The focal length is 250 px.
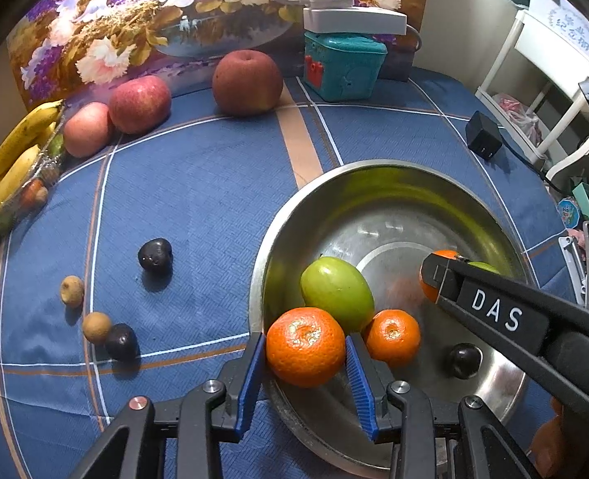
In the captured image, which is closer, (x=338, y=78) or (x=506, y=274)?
(x=506, y=274)

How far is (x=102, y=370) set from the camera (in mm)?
134

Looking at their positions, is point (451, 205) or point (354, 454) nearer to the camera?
point (354, 454)

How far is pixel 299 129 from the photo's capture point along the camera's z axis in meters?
0.244

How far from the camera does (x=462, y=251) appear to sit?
19.2 centimetres

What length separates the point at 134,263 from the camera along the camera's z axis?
0.573 feet

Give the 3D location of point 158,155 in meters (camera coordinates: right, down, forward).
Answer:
(-0.139, -0.090, 0.225)

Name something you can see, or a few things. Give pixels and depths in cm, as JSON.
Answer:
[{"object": "black adapter", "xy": [484, 137], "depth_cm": 23.9}, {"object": "orange", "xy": [305, 347], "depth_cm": 10.1}, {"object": "green fruit", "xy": [337, 289], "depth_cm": 13.8}, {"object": "brown pear", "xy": [247, 83], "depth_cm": 21.3}, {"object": "teal box", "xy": [342, 71], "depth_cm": 23.8}, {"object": "dark plum", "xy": [463, 361], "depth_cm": 13.4}]

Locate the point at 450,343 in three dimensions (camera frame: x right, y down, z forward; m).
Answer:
(0.123, 0.078, 0.157)

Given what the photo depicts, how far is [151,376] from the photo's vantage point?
138 millimetres

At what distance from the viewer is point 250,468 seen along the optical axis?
114 millimetres

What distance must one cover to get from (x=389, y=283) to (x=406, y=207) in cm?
7.1

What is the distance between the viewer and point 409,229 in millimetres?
199

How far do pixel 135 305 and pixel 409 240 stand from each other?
8.86 inches

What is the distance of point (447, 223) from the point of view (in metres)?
0.200

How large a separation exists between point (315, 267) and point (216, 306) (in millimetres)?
74

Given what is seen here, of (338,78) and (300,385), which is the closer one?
(300,385)

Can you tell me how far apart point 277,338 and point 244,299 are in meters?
0.067
